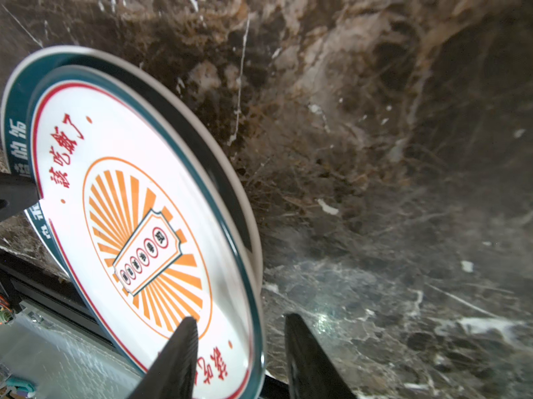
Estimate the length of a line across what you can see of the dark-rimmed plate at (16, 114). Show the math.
True size ≈ 17.0 cm
Opposite edges: (32, 53), (262, 382)
Size in pixels = √((262 − 32)² + (382 − 53)²) = 401 px
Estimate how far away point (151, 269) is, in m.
0.134
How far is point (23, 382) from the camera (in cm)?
54.0
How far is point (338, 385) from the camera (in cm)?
5.9
